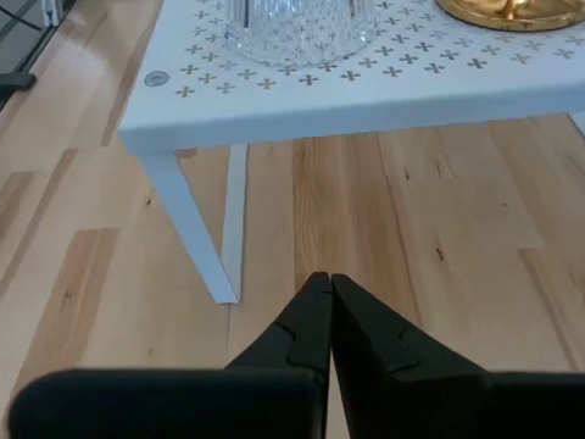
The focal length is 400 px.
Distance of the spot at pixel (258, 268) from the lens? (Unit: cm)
27.7 cm
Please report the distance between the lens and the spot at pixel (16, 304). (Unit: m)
0.273 m
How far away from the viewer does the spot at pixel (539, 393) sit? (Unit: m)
0.035 m
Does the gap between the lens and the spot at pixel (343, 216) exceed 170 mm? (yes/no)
Yes
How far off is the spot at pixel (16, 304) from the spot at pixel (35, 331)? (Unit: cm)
3.0 cm
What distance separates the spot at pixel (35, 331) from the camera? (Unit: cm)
26.0 cm
